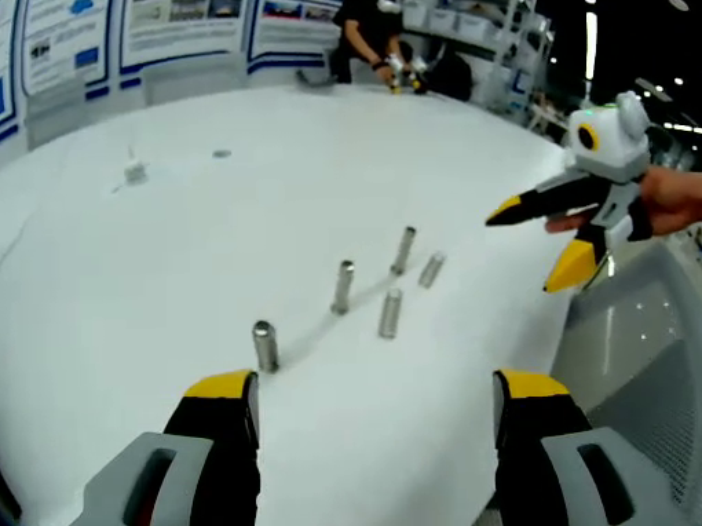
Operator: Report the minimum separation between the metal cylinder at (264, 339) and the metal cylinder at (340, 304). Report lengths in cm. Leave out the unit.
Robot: 7.3
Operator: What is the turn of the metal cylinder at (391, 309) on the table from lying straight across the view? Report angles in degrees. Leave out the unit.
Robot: 75
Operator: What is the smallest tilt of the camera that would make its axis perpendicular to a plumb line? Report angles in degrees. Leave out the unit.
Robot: 43
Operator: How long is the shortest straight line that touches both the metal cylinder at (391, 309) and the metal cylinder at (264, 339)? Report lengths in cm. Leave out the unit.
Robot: 9.3
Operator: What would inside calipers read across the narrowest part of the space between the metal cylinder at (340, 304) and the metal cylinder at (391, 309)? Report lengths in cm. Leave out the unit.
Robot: 3.1
